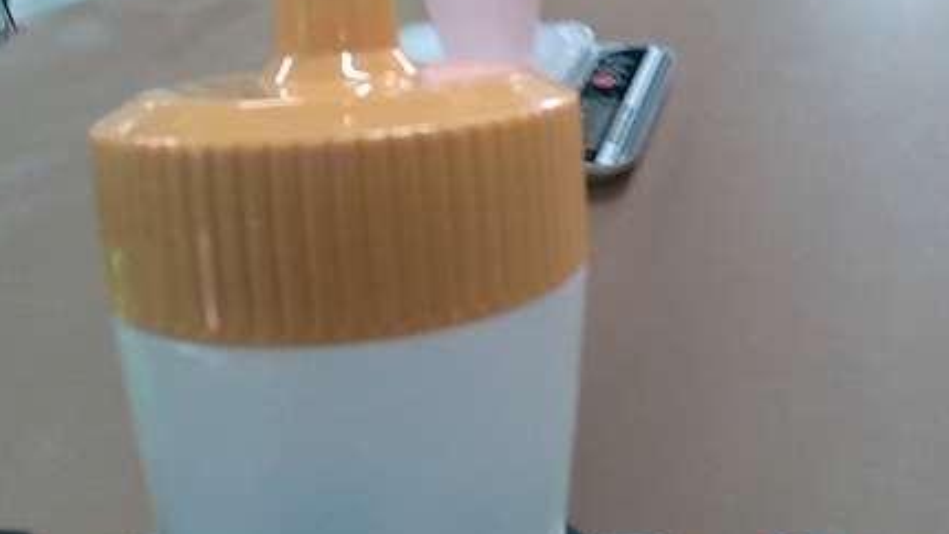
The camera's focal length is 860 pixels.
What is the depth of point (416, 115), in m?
0.073
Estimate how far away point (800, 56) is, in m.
0.567
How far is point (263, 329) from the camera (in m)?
0.071
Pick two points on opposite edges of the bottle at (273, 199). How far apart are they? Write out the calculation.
Physical size ≈ 4.6 cm
Edges: (98, 199), (583, 199)
Apparent size = 583 - 98 = 485 px
